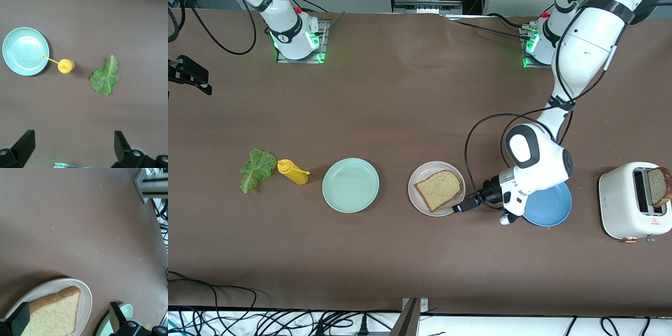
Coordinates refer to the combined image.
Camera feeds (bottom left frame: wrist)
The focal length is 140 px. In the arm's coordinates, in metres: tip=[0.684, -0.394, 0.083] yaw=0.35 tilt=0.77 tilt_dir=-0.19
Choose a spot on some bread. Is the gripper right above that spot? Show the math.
Bread: at (54, 315)
Where the gripper would land: (38, 273)
Offset right in the image ≈ 0.004 m
Offset up in the image ≈ -0.072 m
Image right, in the arm's axes = (cos(yaw), sin(yaw)) = (cos(0.35), sin(0.35)) = (0.939, 0.343)
Image up, in the arm's axes = (-sin(yaw), cos(yaw)) = (-0.343, 0.939)
Move = offset right * image right + offset up * image up = 0.004 * (0.939, 0.343) + (-0.072) * (-0.343, 0.939) = (0.028, -0.066) m
Goal = tip + move = (0.684, -0.394) + (0.028, -0.066) = (0.712, -0.460) m
Length of the move = sqrt(0.028^2 + (-0.066)^2) = 0.072 m
Lined up (within 0.02 m)? 0.072 >= 0.02, so no
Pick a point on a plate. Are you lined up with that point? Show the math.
Plate: at (84, 297)
Where the gripper would land: (38, 273)
Offset right in the image ≈ 0.085 m
Offset up in the image ≈ -0.093 m
Image right, in the arm's axes = (cos(yaw), sin(yaw)) = (cos(0.35), sin(0.35)) = (0.939, 0.343)
Image up, in the arm's axes = (-sin(yaw), cos(yaw)) = (-0.343, 0.939)
Move = offset right * image right + offset up * image up = 0.085 * (0.939, 0.343) + (-0.093) * (-0.343, 0.939) = (0.112, -0.058) m
Goal = tip + move = (0.684, -0.394) + (0.112, -0.058) = (0.796, -0.452) m
Length of the move = sqrt(0.112^2 + (-0.058)^2) = 0.126 m
Lined up (within 0.02 m)? 0.126 >= 0.02, so no
